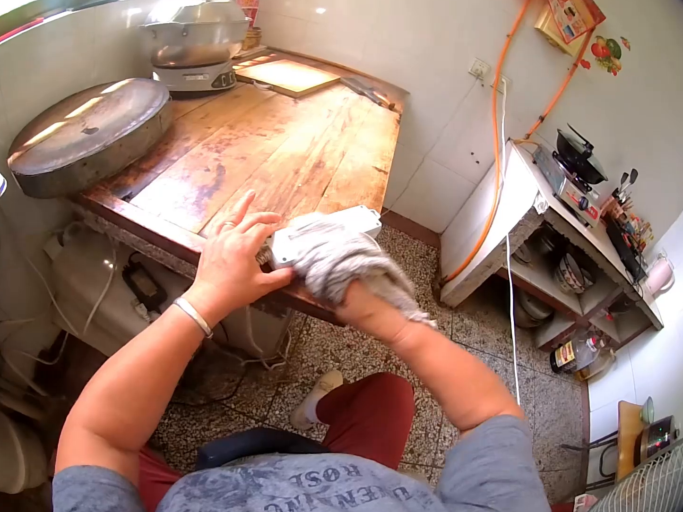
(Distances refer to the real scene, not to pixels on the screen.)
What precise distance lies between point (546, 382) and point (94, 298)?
79.99 inches

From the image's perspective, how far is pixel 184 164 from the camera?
1.457 feet

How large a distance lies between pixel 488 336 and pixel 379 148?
3.928 ft

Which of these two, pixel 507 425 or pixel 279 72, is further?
pixel 279 72

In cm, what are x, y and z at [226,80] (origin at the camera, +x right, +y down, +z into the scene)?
(-30.8, -48.6, 65.1)

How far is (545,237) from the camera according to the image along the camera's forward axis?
1.250 m

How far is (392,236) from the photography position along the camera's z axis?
1.529 meters

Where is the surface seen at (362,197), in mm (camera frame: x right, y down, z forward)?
(39, -106, 525)

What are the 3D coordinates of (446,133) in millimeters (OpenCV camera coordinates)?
(522, -591, 1267)

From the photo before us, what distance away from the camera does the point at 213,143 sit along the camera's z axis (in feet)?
1.648

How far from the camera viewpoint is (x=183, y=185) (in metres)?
0.416

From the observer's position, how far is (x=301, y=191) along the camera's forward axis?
48.6 cm

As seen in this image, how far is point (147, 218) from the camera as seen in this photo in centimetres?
35.1

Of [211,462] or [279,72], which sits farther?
[279,72]

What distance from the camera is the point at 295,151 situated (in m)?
0.566

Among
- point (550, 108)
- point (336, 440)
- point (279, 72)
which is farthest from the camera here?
point (550, 108)

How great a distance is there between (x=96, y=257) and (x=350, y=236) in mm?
619

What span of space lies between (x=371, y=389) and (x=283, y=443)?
229mm

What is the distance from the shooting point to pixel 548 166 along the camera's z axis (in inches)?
37.73

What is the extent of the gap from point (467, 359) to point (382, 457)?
11.53 inches

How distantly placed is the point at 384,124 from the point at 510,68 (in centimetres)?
80.6

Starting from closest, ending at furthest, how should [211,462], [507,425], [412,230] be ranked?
[507,425], [211,462], [412,230]

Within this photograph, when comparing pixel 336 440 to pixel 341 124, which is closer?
pixel 336 440
